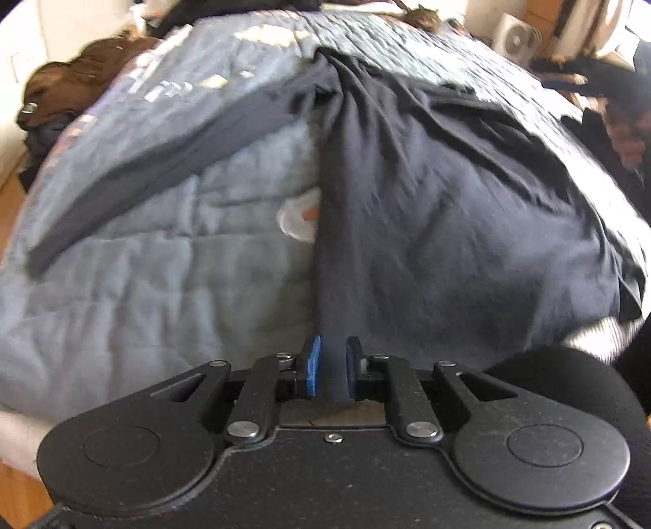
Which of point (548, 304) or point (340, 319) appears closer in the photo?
point (340, 319)

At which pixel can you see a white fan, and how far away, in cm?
(517, 38), 130.7 cm

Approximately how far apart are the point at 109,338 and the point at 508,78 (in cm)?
122.7

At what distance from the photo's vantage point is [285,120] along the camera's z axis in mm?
353

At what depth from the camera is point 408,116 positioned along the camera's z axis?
1.350 ft

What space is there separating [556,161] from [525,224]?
7.17 inches

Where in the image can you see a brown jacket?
(61, 87)

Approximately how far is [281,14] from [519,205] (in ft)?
4.043

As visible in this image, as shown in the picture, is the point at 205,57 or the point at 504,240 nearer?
the point at 504,240

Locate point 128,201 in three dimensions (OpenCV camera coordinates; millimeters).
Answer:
(-205, -68, 250)

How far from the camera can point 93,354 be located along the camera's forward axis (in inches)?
6.68

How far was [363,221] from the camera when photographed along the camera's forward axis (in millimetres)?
266

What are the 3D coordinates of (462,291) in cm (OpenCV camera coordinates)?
(10.8, 1.9, 24.1)

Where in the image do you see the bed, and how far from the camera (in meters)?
(122,285), 0.202 meters

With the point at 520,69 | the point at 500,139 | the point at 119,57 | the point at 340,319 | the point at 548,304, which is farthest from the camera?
the point at 520,69

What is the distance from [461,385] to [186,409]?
2.94 inches

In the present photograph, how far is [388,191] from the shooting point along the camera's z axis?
295 mm

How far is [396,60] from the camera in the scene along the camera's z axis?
0.635 metres

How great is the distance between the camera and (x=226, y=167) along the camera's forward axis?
29.8 centimetres

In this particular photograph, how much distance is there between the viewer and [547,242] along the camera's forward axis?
287 millimetres
